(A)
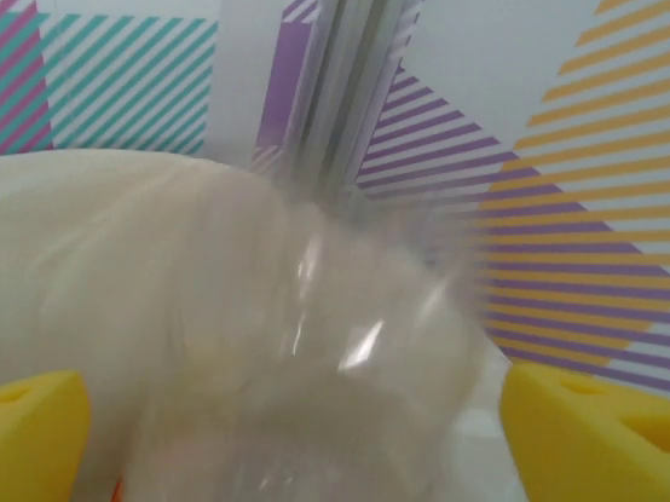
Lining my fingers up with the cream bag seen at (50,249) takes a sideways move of 11.7 cm left.
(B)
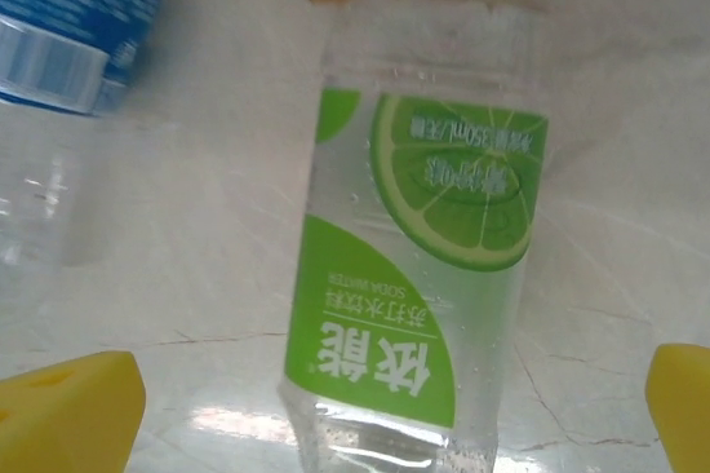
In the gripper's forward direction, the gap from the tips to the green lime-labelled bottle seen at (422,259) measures 2.4 cm.
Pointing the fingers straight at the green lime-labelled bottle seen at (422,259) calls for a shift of 0.7 cm right and 0.9 cm up.
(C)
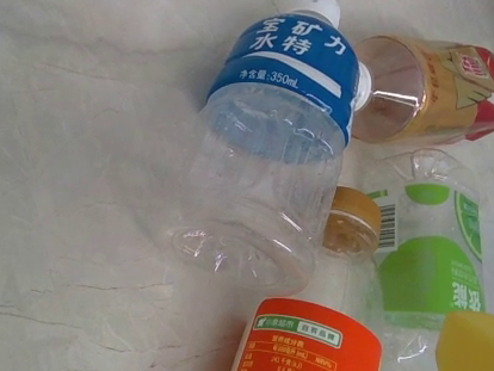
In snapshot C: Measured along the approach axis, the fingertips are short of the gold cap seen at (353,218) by 12.5 cm.
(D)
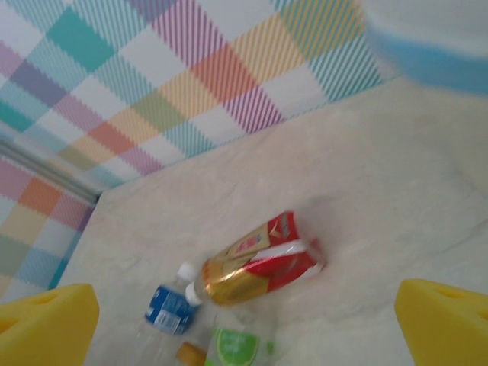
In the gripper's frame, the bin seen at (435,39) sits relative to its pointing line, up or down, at 7.2 cm up.
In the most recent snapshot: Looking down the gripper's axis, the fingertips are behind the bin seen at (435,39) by 9.1 cm.
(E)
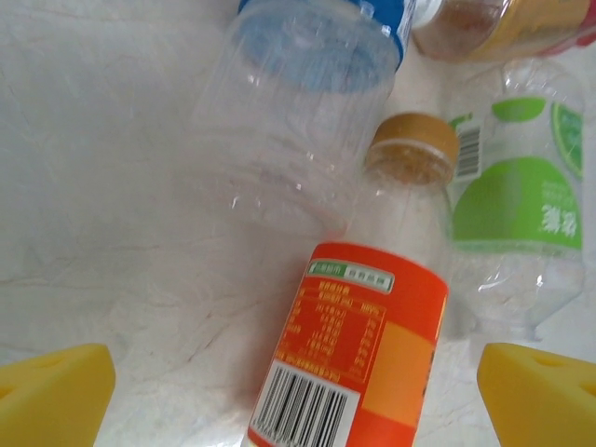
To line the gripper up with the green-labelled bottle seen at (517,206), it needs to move 10.6 cm right.
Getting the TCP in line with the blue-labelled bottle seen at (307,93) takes 0.4 cm right and 5.9 cm up.
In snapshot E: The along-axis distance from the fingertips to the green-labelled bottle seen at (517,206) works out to 9.0 cm.
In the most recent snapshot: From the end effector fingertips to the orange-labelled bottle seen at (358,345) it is 3.3 cm.
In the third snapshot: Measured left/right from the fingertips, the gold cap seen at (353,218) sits 7.5 cm right.
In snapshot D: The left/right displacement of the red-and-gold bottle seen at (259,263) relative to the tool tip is 1.9 cm right.
